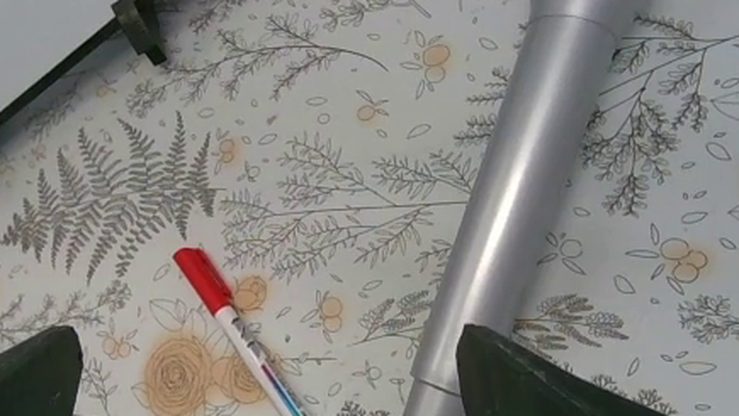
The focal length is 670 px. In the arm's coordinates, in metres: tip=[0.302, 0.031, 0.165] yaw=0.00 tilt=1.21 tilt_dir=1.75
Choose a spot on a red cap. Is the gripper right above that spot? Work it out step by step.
Red cap: pixel (192, 260)
Going straight down, the gripper lands at: (416, 392)
Gap right in the picture ≈ -0.114 m
Gap up in the picture ≈ 0.072 m
Picture right, in the arm's axes = (cos(yaw), sin(yaw)) = (cos(0.00), sin(0.00)) = (1.000, 0.000)
Picture up, in the arm's axes = (-sin(yaw), cos(yaw)) = (0.000, 1.000)
Move = gap right × picture right + gap up × picture up = -0.114 × (1.000, 0.000) + 0.072 × (0.000, 1.000) = (-0.114, 0.072) m
Target = tip + move = (0.302, 0.031) + (-0.114, 0.072) = (0.188, 0.103) m
Distance to move = √((-0.114)² + 0.072²) = 0.135 m
Lined up (within 0.02 m)? 0.135 ≥ 0.02, so no
